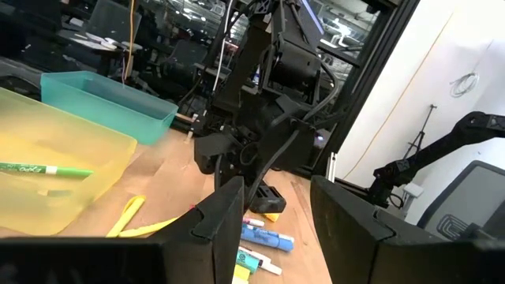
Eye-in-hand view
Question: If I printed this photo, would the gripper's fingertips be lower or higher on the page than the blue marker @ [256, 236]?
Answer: The gripper's fingertips are higher in the photo.

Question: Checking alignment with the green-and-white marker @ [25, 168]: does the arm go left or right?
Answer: Left!

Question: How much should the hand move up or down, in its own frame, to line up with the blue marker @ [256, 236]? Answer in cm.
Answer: In gripper coordinates, the vertical correction needed to align with the blue marker @ [256, 236] is 21.8 centimetres down.

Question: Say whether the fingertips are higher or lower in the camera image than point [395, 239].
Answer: In the camera image, the fingertips appear higher than point [395, 239].

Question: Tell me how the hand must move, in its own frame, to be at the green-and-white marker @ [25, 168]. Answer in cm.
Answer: Move 31.9 centimetres left, 9.1 centimetres down and 21.0 centimetres forward.

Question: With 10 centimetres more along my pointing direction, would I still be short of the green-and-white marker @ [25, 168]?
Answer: Yep

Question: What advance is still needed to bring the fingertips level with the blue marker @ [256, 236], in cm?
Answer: Still 23.2 centimetres.

